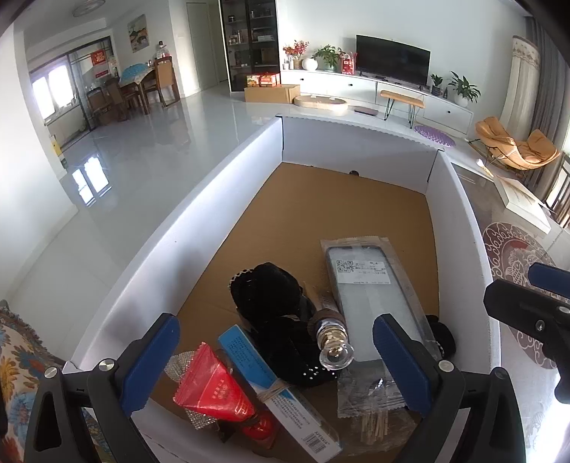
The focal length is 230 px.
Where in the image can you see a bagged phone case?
(371, 301)

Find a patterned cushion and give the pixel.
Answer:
(12, 361)

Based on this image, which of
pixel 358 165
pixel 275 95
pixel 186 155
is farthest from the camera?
pixel 275 95

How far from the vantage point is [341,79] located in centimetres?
237.4

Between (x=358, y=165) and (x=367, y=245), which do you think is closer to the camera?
(x=367, y=245)

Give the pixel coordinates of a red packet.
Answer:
(212,392)

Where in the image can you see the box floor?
(337,207)

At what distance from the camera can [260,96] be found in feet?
8.544

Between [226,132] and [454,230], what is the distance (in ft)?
7.141

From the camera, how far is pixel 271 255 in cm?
29.4

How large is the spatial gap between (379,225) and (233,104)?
10.062 ft

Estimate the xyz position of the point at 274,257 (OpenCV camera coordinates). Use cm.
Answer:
(-1.3, 3.3, 29.3)

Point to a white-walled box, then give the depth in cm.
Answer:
[189, 229], 24.5 cm

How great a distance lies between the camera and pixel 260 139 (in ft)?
1.176

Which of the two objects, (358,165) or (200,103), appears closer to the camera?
(358,165)

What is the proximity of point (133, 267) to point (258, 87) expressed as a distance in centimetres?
304.7

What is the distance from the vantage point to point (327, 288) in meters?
0.255

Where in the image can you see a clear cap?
(331, 343)

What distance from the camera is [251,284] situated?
0.622 ft

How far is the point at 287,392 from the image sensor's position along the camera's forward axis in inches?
5.36

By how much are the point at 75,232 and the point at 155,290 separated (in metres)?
1.820

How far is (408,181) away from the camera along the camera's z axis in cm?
38.4

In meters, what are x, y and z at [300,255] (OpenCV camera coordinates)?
(0.019, 0.031, 0.292)
